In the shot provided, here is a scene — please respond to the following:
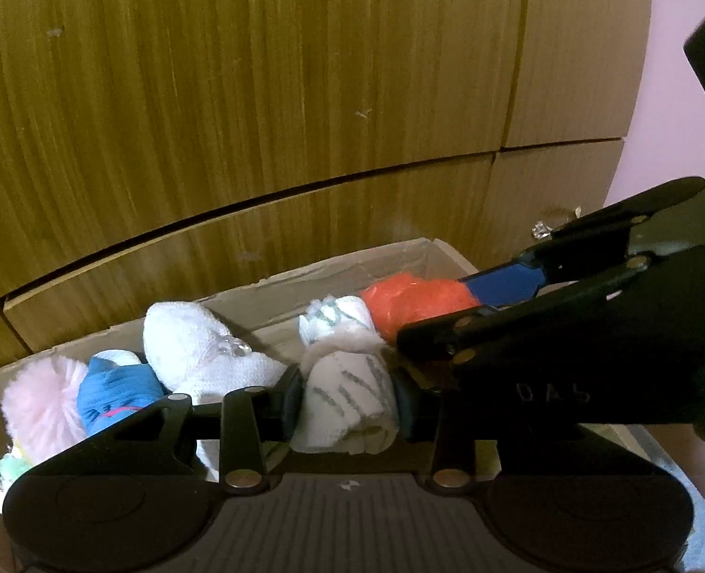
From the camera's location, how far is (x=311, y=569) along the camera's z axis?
1.50 inches

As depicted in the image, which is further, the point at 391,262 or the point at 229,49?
the point at 391,262

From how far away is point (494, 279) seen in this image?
0.546 feet

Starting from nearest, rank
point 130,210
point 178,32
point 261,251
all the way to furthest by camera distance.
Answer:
point 178,32 < point 130,210 < point 261,251

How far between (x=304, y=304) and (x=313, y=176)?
6.8 centimetres

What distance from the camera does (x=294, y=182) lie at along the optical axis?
0.500 feet

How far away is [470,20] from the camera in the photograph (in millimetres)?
136

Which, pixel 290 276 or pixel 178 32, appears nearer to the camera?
pixel 178 32

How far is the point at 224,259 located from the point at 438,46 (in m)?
0.150

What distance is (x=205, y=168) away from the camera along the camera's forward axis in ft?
0.421

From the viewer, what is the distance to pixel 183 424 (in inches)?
2.93

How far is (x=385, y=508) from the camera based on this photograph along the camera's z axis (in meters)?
0.051

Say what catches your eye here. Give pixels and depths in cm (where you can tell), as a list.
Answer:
- blue roll (114,389)
- plain white roll (194,345): 13.7 cm
- pink fluffy roll (38,398)
- open cardboard box (350,267): 19.1 cm

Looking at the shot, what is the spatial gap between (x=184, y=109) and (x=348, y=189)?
0.304 feet

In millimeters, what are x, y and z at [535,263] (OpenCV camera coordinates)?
(90, -12, 155)

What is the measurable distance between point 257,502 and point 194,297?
134mm

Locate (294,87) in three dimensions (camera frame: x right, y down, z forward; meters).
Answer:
(-0.023, -0.080, 0.122)

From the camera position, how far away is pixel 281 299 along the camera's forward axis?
18.0 cm
